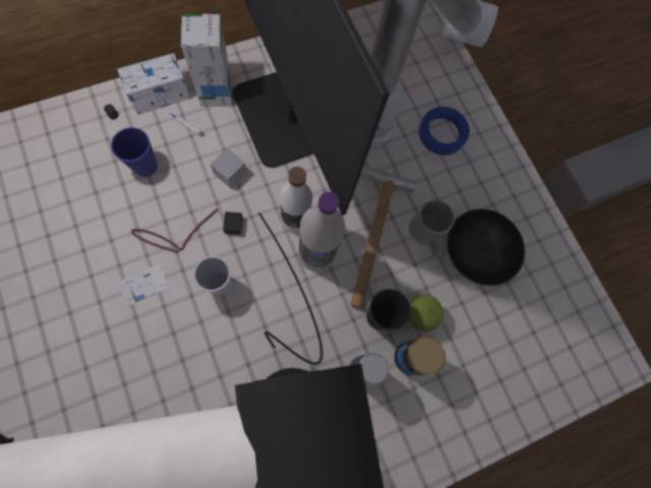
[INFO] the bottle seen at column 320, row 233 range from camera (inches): 29.1
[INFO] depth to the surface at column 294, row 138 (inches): 39.8
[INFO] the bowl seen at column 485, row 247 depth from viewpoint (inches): 38.7
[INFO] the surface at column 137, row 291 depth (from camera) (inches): 35.6
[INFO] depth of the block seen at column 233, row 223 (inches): 36.6
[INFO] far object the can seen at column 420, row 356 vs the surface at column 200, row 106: surface at column 200, row 106
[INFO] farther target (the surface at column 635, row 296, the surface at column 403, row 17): surface at column 635, row 296
